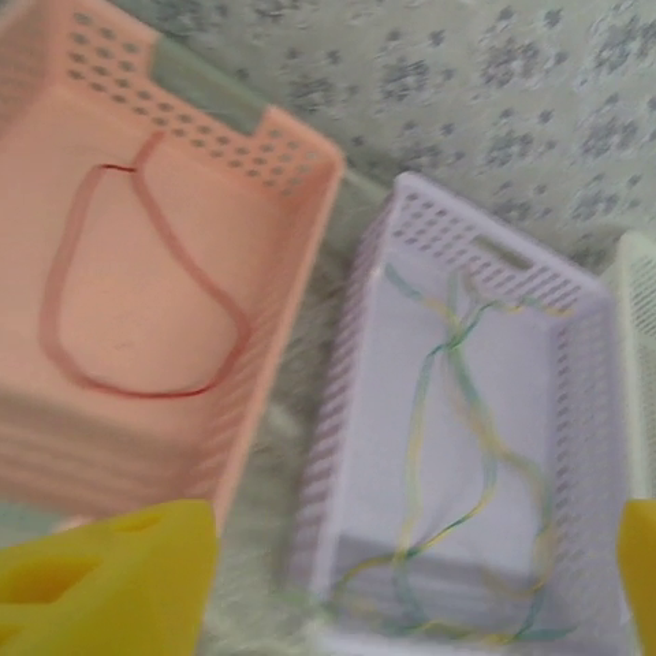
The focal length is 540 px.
Quick one: fingertip distance to the pink basket located at x=69, y=81 in centimeters? A rough figure will do. Reply in plain English.
I estimate 42 centimeters.
